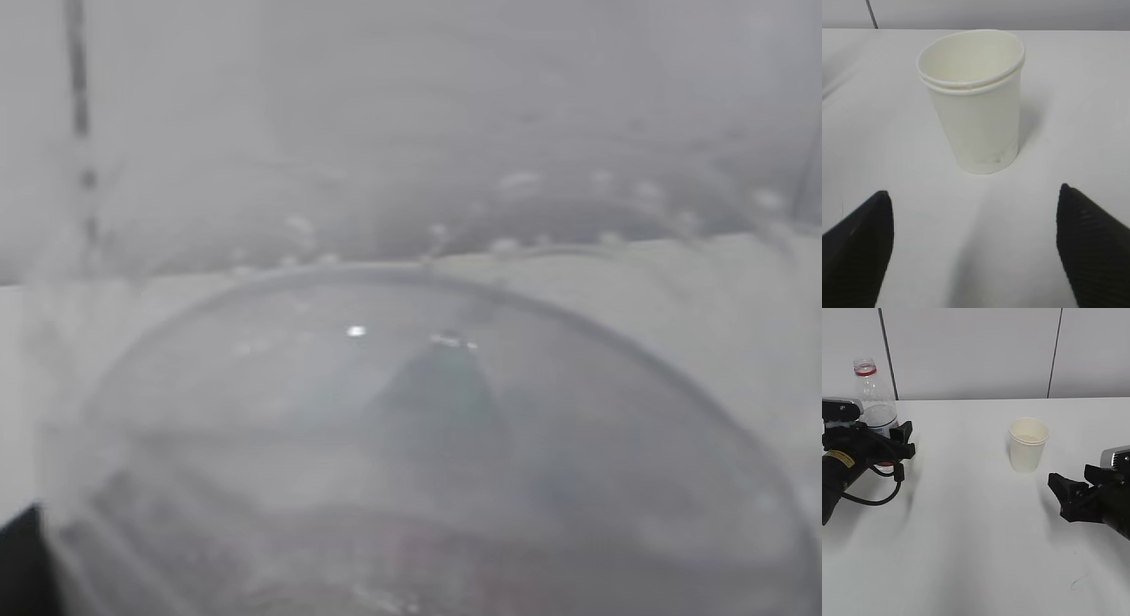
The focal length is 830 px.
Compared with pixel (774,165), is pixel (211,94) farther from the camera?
Nope.
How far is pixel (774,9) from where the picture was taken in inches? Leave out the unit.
16.1
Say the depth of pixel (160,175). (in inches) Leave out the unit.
13.2
